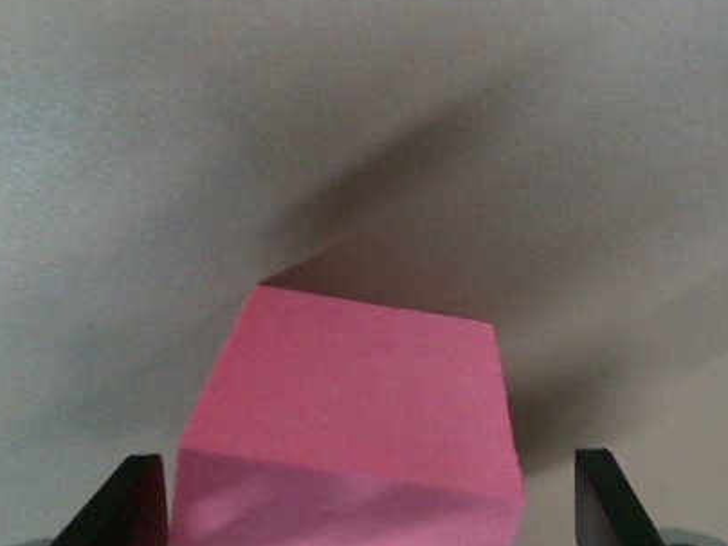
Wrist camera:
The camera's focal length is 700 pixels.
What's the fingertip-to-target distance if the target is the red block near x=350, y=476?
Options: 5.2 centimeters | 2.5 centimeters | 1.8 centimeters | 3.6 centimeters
5.2 centimeters
